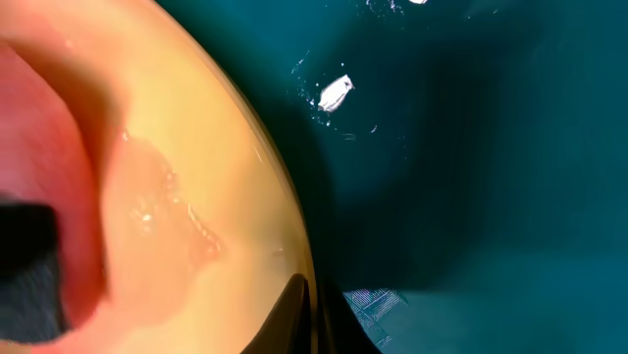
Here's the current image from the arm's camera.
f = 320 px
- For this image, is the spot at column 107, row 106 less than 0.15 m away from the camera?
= yes
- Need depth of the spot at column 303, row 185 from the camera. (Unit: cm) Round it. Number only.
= 9
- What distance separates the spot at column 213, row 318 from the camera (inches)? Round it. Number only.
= 4
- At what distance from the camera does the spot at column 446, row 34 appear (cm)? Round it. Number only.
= 7
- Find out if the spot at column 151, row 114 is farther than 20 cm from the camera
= no
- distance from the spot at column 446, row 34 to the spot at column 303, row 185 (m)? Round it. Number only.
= 0.05
